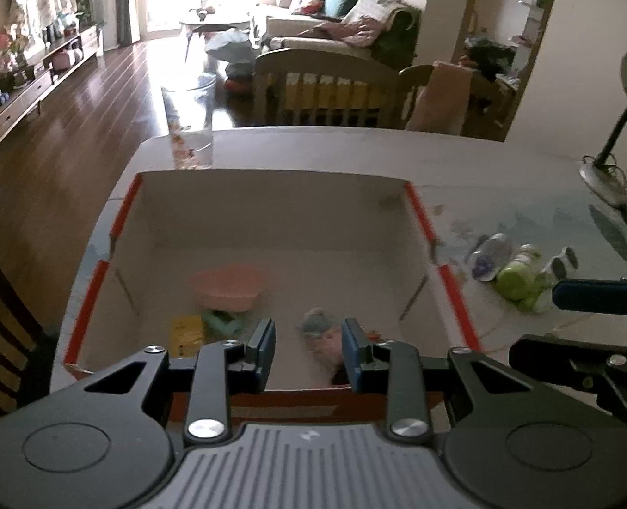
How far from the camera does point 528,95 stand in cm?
112.4

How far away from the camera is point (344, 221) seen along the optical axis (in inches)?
15.02

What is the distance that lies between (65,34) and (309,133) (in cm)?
387.6

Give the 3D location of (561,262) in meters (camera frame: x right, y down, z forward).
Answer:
(0.363, 0.014, 0.415)

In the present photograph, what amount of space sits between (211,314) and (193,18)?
142.18 inches

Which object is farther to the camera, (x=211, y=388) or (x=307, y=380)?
(x=307, y=380)

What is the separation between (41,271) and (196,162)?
1298 millimetres

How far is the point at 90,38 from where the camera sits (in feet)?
9.106

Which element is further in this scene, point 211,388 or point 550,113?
point 550,113

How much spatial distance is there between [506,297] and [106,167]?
6.852ft

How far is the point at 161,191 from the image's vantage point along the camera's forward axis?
1.079ft

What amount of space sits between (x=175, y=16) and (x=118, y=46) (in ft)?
2.909

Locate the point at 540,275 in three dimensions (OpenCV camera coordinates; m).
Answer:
(0.313, 0.031, 0.404)

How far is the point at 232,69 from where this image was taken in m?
2.327

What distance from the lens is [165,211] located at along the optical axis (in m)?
0.346

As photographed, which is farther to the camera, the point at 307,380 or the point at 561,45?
the point at 561,45

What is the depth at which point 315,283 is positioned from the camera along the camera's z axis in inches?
14.81

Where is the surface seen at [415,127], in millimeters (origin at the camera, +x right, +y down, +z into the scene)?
(365, -450, 1138)

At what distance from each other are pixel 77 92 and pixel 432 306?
3606 millimetres

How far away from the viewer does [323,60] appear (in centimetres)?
94.2

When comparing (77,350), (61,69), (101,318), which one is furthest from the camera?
(61,69)

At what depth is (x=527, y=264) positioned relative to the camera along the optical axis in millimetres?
383

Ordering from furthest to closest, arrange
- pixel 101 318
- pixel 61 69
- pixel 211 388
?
1. pixel 61 69
2. pixel 101 318
3. pixel 211 388
